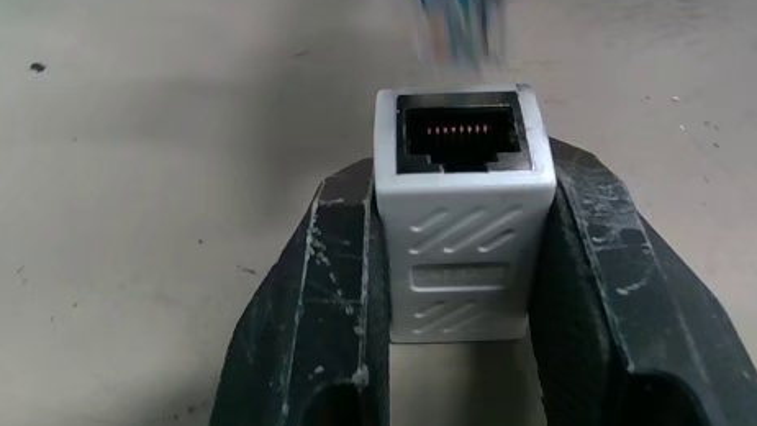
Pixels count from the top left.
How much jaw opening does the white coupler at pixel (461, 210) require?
2.0 cm
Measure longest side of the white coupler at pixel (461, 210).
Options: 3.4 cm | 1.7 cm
3.4 cm
